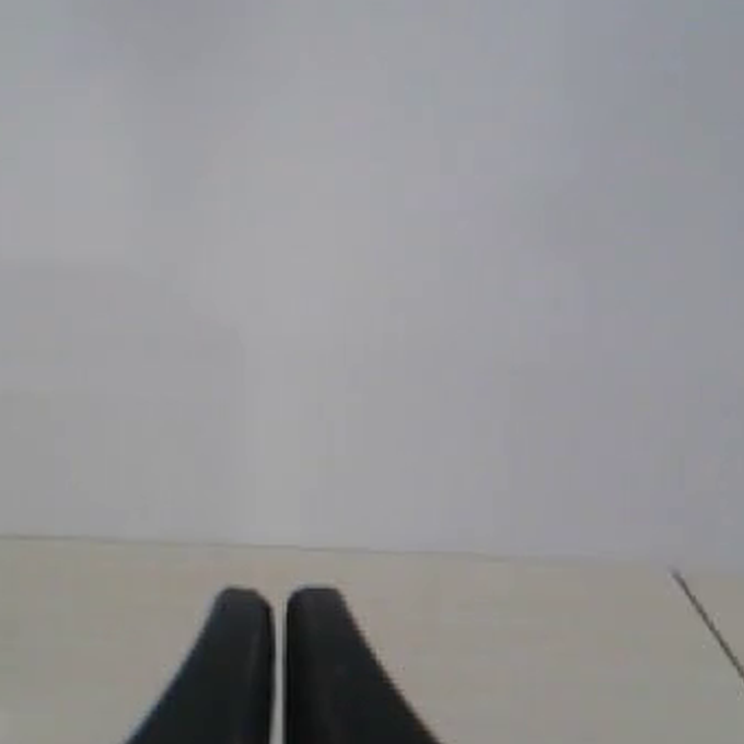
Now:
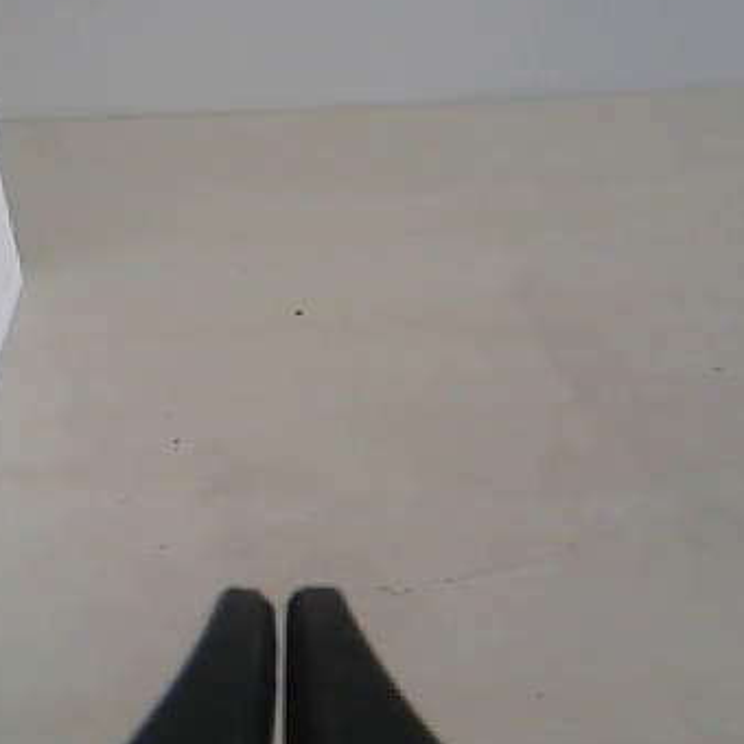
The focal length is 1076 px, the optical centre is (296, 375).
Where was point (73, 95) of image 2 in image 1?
[27, 523]
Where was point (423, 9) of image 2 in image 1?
[316, 486]
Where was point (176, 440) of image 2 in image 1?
out of view
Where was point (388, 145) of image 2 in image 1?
[279, 593]
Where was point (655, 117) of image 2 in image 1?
[494, 585]
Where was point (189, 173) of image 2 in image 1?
[114, 608]
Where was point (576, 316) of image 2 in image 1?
out of view
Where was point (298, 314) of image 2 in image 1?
out of view
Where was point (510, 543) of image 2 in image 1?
out of view
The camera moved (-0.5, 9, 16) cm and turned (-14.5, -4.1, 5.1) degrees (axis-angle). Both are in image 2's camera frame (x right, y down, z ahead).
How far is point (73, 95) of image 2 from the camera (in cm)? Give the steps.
Same point in image 1: (27, 523)
Lens distortion: small
With the camera's turn undone = (27, 523) rotated by (14.5, 4.1, -5.1) degrees = (111, 269)
Disparity in y = 269 - 95 = 174 px
Pixels from centre = 269 - 375 = -106 px
Depth = (focal length × move down - pixels from centre × move ahead) / disparity = (1076 × 9 - (-106) × 16) / 174 = (9684 - (-1696)) / 174 = 11380 / 174 = 65.4 cm
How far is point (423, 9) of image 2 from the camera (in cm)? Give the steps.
Same point in image 1: (316, 486)
Lens distortion: small
With the camera's turn undone = (316, 486) rotated by (14.5, 4.1, -5.1) degrees = (392, 206)
Disparity in y = 206 - 9 = 197 px
Pixels from centre = 206 - 375 = -169 px
Depth = (focal length × move down - pixels from centre × move ahead) / disparity = (1076 × 9 - (-169) × 16) / 197 = (9684 - (-2704)) / 197 = 12388 / 197 = 62.9 cm
